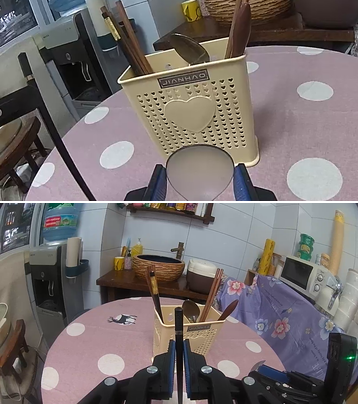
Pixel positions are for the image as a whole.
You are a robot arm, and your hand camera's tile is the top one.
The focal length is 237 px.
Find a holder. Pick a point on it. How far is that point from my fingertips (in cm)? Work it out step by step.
Where the fingertips would meet: at (202, 176), depth: about 12.9 cm
Holder: at (195, 113), depth: about 25.9 cm
Ahead = object depth - fingertip depth = 25.9 - 12.9 = 13.0 cm
Right of the fingertips: about -0.6 cm
Down from the fingertips: about -3.4 cm
Distance = sqrt(ahead^2 + right^2 + down^2) = sqrt(13.0^2 + (-0.6)^2 + (-3.4)^2) = 13.5 cm
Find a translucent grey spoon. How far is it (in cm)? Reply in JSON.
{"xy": [200, 174], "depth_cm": 12.1}
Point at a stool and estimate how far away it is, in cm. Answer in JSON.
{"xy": [15, 146], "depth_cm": 48.7}
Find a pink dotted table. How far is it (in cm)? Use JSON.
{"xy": [353, 140], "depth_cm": 28.0}
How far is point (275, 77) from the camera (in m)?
0.472
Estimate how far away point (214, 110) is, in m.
0.253
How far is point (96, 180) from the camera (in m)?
0.348
